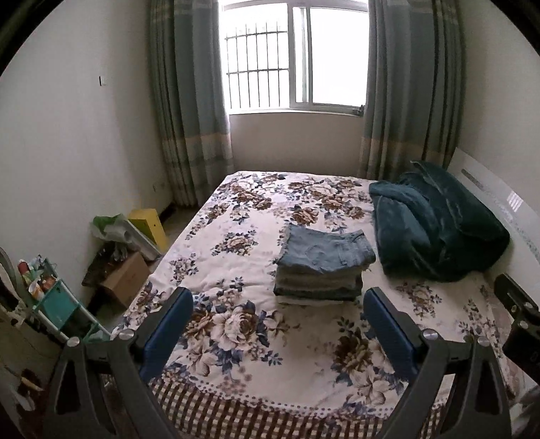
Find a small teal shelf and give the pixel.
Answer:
(59, 304)

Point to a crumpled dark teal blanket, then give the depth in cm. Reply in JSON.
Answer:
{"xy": [438, 230], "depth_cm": 81.1}

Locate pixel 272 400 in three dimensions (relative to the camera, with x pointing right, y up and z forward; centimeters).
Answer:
(0.2, -54.1, 48.4)

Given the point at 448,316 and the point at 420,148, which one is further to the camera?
the point at 420,148

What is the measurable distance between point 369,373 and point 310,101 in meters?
1.946

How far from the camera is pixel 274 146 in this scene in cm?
189.7

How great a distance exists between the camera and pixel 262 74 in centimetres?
172.8

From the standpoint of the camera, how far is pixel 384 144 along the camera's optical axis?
5.043ft

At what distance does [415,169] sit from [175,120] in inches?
80.69

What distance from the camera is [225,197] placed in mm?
1516

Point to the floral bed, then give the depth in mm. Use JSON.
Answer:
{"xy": [240, 340], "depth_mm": 671}

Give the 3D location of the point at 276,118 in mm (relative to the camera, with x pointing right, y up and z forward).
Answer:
(55, 875, 1746)

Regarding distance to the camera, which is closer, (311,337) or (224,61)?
(311,337)

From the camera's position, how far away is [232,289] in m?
0.862

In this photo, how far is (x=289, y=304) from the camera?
791 mm

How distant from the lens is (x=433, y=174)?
0.995 m

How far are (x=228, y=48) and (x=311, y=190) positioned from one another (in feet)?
5.406

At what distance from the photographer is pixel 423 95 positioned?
1217mm

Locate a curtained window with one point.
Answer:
(292, 56)

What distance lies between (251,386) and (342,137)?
1.824 m

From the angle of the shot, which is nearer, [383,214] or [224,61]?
[383,214]
